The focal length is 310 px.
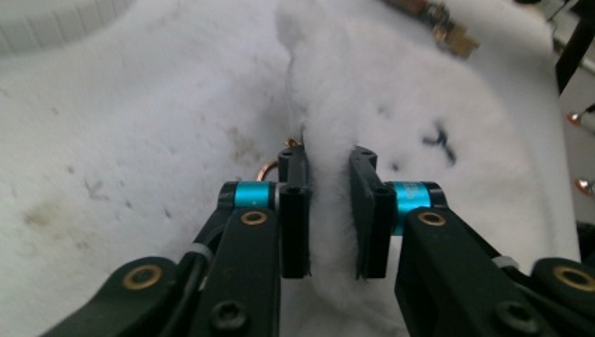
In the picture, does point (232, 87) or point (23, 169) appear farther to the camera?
point (232, 87)

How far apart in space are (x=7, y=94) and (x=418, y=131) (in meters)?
0.199

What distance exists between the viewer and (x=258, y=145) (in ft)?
0.469

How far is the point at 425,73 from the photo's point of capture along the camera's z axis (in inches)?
8.76

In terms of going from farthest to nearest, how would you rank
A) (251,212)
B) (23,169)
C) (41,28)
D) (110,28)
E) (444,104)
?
(444,104) → (110,28) → (41,28) → (23,169) → (251,212)

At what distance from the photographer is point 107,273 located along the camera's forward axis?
0.320 ft

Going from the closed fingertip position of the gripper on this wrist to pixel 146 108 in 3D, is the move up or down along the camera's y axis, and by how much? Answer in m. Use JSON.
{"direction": "up", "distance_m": 0.034}

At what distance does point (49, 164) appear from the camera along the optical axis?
0.365 ft

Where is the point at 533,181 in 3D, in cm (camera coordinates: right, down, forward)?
(14.7, 0.8, 18.8)

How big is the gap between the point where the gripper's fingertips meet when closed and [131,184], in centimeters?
7.3

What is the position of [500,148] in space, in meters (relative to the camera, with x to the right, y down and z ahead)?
(0.132, -0.013, 0.198)

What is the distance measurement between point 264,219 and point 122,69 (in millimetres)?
121

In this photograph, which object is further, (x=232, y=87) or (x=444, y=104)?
(x=444, y=104)

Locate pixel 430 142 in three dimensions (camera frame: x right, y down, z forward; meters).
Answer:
(0.078, -0.015, 0.180)

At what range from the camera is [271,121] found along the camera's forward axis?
0.154 metres

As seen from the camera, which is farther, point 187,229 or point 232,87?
point 232,87

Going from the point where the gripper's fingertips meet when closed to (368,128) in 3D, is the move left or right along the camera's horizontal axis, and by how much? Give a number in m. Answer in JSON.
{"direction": "right", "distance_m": 0.030}

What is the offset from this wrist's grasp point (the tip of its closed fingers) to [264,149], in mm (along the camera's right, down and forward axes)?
(-25, -16, 29)

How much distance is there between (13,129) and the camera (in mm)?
115

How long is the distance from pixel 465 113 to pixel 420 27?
101 millimetres

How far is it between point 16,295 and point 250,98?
0.382 feet

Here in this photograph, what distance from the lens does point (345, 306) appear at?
93 mm

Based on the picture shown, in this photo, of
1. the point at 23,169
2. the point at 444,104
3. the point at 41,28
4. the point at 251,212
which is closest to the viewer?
the point at 251,212

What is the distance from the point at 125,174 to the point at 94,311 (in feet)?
0.259

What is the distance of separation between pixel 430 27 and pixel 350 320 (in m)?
0.262

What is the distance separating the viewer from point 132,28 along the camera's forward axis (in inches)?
6.43

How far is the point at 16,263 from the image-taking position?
9.2 cm
